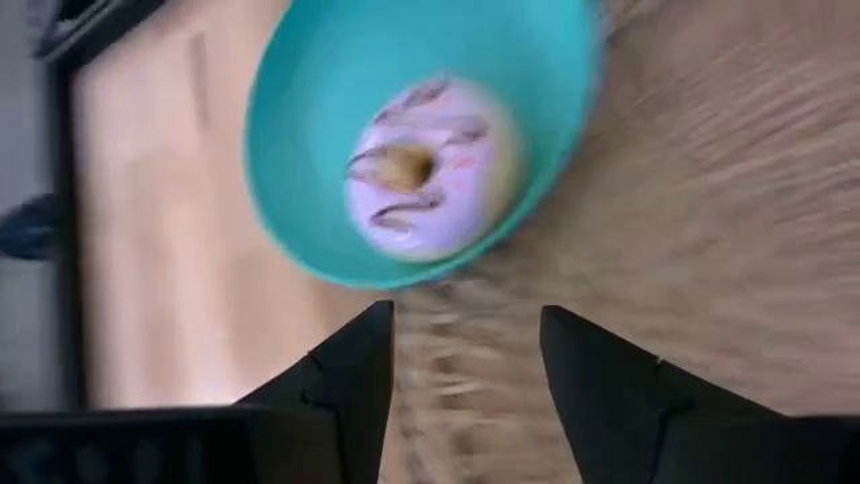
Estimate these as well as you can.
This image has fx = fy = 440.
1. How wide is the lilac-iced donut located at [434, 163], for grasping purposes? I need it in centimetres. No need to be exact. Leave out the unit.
8
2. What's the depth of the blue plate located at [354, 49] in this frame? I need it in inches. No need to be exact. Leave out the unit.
10
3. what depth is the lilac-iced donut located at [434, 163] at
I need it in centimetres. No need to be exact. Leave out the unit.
18
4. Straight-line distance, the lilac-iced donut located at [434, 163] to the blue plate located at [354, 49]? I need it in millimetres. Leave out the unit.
118
